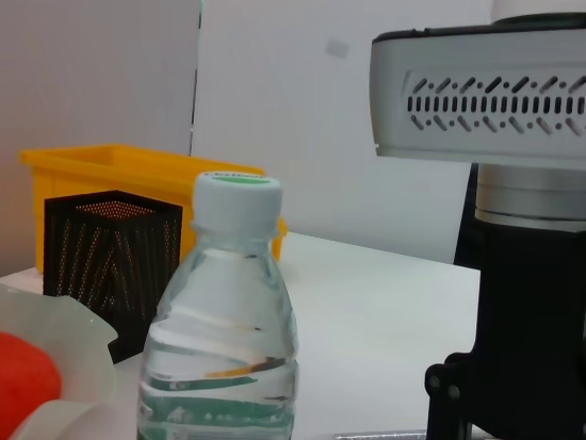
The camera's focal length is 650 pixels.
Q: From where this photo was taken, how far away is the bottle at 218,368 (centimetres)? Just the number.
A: 21.7
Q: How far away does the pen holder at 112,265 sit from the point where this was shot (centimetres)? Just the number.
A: 44.5
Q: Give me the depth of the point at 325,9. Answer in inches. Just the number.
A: 34.5
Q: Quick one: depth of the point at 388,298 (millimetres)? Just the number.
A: 680
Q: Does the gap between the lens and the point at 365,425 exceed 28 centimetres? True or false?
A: true
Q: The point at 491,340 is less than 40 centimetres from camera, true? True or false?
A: true
